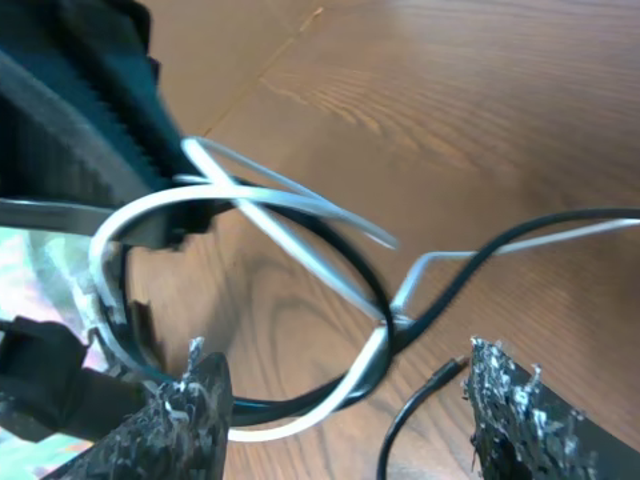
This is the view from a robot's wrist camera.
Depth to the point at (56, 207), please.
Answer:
The point at (56, 207) is at a depth of 118 millimeters.
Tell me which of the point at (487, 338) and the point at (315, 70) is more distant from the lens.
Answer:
Of the pair the point at (487, 338) and the point at (315, 70), the one farther out is the point at (315, 70).
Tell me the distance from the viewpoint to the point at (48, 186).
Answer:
Along the camera's viewing axis, the point at (48, 186) is 118 millimeters out.
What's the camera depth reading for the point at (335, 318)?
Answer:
The distance between the lens and the point at (335, 318) is 384 millimeters.
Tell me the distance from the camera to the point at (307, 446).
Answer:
The point at (307, 446) is at a depth of 329 millimeters.
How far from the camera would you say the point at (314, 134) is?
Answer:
The depth of the point at (314, 134) is 607 millimeters.
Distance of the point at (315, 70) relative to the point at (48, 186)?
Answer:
Measured in 3D, the distance from the point at (48, 186) to the point at (315, 70) is 682 millimeters.
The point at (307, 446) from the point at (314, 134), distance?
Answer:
Measured point to point, the point at (307, 446) and the point at (314, 134) are 412 millimeters apart.
